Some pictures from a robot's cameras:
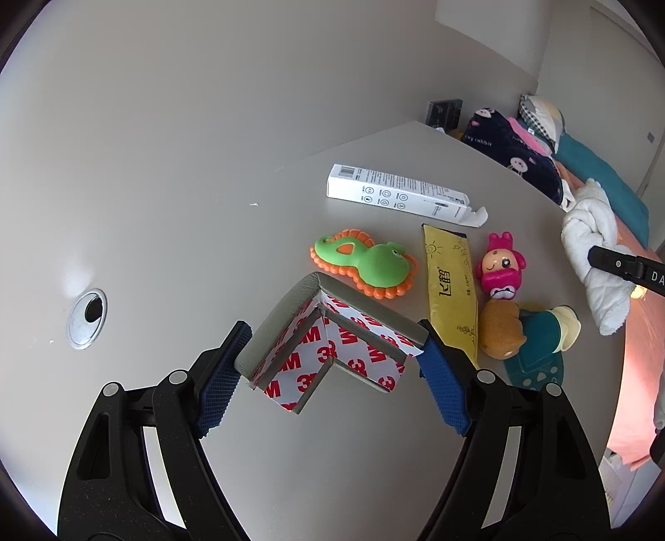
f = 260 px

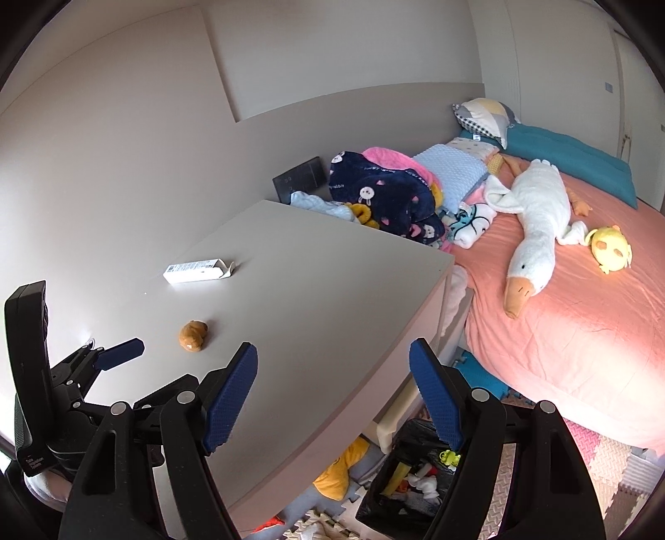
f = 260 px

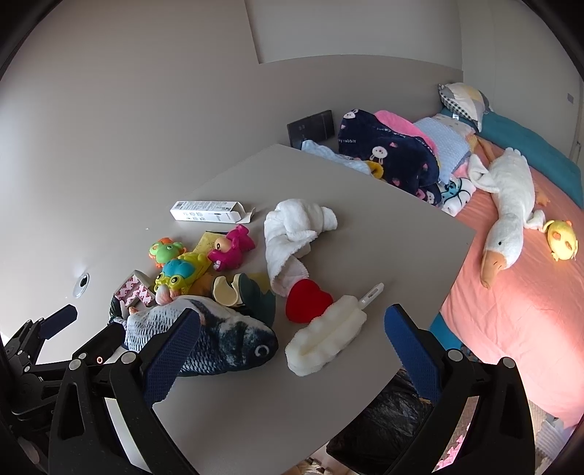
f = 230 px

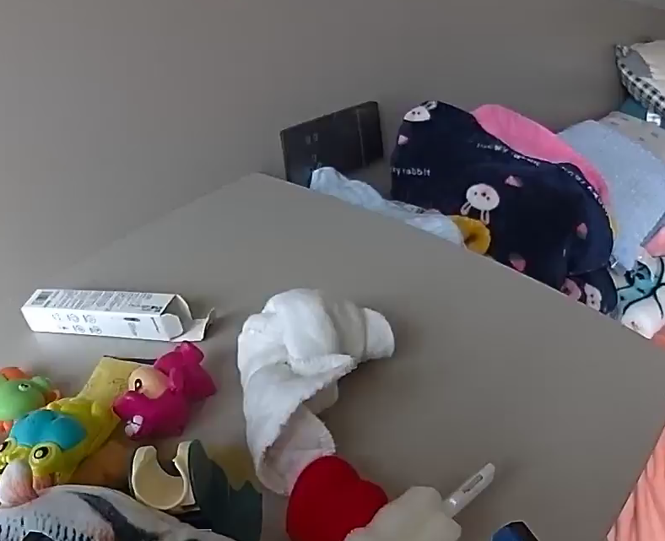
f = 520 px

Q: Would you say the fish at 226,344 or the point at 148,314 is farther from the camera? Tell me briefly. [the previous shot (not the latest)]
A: That would be the point at 148,314.
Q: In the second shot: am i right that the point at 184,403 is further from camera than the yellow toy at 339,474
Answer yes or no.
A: no
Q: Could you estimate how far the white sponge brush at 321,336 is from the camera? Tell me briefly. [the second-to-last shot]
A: Approximately 16.8 centimetres.
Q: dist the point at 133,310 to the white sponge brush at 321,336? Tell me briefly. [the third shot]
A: ~22.4 centimetres
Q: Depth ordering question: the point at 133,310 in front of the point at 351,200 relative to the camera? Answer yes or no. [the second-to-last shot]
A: yes
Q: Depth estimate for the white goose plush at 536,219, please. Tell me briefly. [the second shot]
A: 61.8 centimetres, roughly.
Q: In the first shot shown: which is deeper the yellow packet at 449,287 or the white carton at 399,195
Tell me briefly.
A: The white carton lies farther out.
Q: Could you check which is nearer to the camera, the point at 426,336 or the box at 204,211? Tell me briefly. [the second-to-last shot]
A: The point at 426,336.
